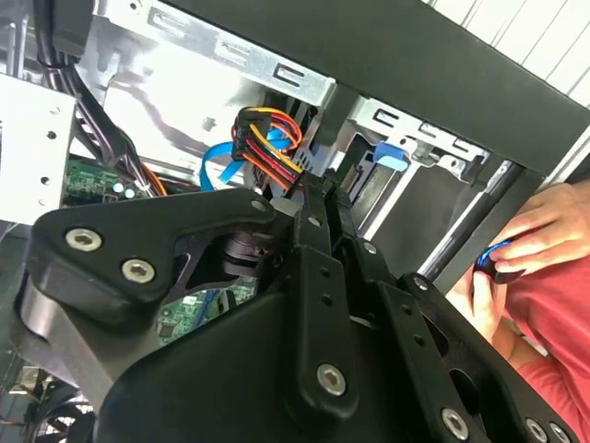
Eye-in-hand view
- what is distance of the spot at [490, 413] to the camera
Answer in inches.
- approximately 3.4 inches
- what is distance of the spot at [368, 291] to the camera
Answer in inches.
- approximately 4.2 inches
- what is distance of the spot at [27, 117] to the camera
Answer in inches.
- approximately 5.1 inches
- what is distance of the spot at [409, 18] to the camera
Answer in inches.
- approximately 5.2 inches
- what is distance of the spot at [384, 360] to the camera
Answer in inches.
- approximately 3.3 inches
